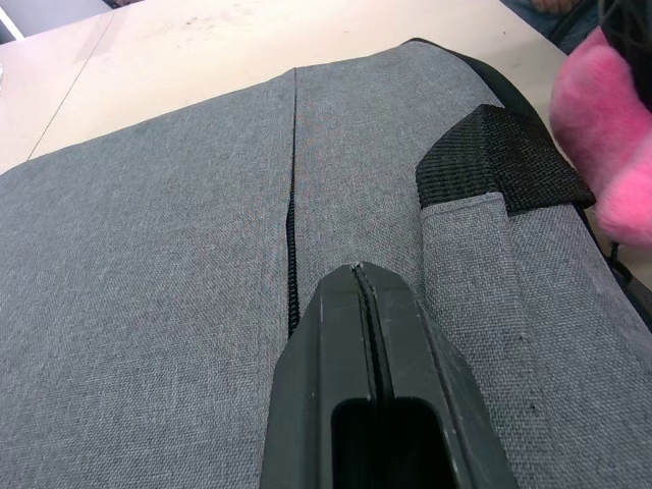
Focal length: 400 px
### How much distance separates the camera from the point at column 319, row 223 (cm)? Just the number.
11.6

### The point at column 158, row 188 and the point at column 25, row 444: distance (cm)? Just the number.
9.0

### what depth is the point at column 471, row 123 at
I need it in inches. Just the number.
4.7

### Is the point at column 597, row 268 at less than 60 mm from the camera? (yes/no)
No.

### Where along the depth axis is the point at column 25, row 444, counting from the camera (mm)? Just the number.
95

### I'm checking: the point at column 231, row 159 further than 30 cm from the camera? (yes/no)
No.

